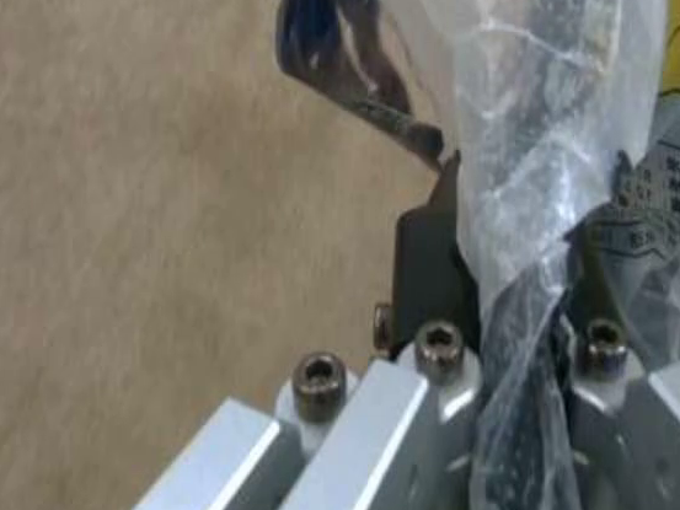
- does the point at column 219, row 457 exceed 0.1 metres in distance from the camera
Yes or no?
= No
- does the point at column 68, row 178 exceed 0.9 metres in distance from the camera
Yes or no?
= No
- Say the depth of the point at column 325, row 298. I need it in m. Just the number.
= 0.458
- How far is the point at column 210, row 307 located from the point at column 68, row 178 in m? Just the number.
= 0.124
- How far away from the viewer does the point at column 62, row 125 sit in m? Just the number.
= 0.465
